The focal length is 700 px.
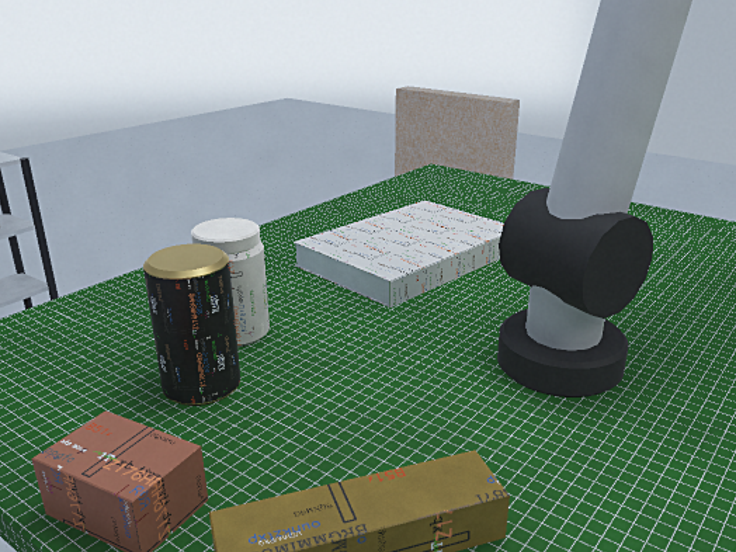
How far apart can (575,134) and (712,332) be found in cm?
28.9

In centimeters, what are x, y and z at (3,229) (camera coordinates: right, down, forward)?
(-95.7, -12.1, 186.5)

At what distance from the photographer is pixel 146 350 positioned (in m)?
0.67

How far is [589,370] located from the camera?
1.880 feet

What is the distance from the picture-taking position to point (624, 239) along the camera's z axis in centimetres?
54.5

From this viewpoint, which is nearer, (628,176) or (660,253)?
(628,176)

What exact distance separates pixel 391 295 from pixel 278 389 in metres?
0.19

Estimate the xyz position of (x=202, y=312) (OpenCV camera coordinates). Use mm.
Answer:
(-129, 29, 547)

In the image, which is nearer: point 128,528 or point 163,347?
point 128,528

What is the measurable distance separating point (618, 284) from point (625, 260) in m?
0.02

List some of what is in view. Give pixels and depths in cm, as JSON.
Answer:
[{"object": "book", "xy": [402, 252], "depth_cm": 81.2}, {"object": "can", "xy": [193, 323], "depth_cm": 54.7}, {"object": "box", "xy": [122, 482], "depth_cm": 42.4}]

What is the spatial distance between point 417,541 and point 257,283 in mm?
314

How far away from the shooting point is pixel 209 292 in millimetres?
544

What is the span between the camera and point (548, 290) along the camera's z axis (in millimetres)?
579

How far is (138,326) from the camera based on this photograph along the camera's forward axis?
0.71m

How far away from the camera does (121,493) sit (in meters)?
0.41

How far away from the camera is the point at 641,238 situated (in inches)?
21.96
